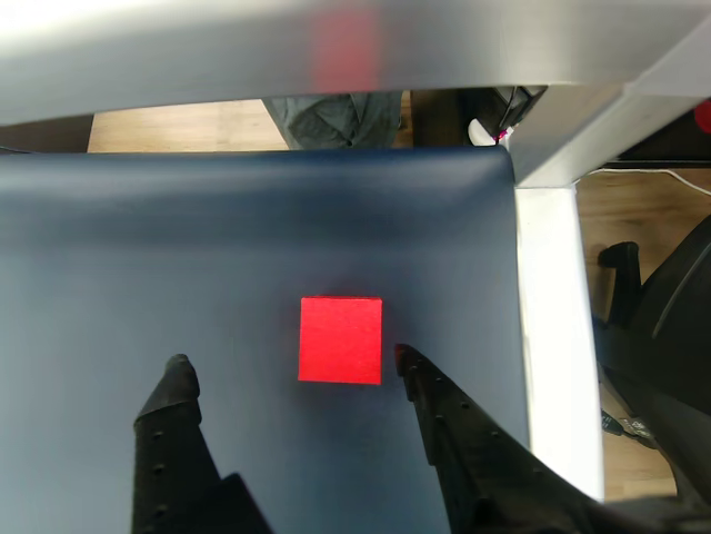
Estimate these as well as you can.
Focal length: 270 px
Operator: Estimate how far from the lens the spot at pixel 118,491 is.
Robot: 18 cm
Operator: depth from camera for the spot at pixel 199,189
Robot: 18 cm
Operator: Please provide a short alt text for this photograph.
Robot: A black two-fingered gripper is positioned above a dark surface near a small coloured block.
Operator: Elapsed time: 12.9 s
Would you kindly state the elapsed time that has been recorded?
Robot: The recorded elapsed time is 12.9 seconds.
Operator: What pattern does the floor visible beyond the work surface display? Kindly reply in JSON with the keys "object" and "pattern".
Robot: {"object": "floor", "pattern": "wood grain"}
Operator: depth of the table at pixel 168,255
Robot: 18 cm
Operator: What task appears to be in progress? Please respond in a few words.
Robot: Grasping a red block.
